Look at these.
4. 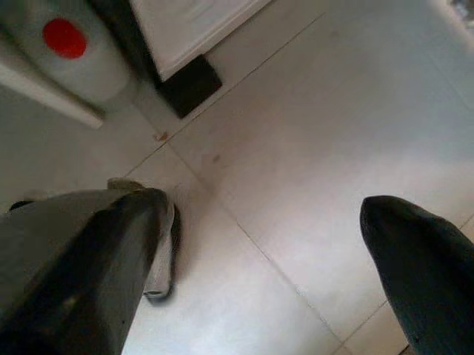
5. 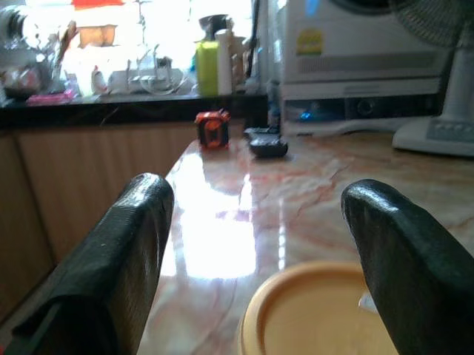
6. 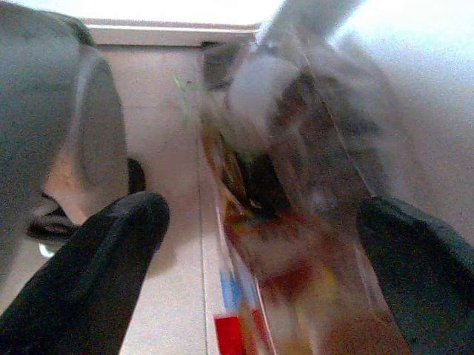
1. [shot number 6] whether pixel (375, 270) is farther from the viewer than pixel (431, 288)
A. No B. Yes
B.
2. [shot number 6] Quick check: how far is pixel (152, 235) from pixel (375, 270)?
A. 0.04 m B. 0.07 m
B.
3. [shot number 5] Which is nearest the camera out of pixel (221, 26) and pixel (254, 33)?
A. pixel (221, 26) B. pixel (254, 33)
B.
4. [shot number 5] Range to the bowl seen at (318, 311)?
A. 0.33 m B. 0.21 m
B.
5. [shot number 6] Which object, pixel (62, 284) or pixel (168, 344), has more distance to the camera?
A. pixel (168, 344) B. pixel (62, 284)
A.
